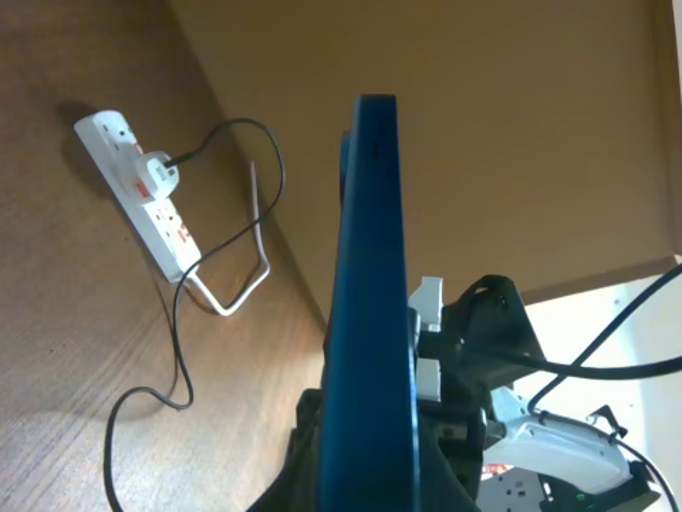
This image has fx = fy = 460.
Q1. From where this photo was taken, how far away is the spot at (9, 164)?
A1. 423 millimetres

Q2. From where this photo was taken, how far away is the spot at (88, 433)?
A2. 412 millimetres

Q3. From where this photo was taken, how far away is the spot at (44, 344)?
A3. 400 millimetres

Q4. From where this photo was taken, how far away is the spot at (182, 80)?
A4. 778 millimetres

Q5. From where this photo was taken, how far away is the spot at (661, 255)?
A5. 879 millimetres

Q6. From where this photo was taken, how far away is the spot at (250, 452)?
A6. 628 millimetres

